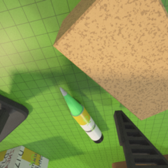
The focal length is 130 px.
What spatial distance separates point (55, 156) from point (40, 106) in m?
0.130

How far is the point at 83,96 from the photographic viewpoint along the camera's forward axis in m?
0.126

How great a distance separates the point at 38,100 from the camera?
0.425ft

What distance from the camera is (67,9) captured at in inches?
3.05

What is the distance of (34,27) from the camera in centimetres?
8.4

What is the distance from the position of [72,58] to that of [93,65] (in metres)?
0.010

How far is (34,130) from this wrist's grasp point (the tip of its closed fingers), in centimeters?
6.2

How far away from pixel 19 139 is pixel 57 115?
8.3 cm

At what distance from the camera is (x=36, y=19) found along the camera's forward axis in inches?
3.19

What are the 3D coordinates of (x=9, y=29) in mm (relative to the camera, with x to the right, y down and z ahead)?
(-47, -35, 85)

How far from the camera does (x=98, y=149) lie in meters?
0.203

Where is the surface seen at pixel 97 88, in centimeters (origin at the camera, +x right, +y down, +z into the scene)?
(1.2, 0.4, 11.9)

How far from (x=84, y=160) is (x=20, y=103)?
16.0 centimetres

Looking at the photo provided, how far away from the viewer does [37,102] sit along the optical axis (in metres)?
0.131

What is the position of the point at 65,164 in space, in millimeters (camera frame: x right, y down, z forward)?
(-33, 146, 245)

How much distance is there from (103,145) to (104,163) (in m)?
0.072

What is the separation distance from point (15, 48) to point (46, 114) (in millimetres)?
77

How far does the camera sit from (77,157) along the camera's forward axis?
0.222 metres

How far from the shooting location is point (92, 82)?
11.4 centimetres
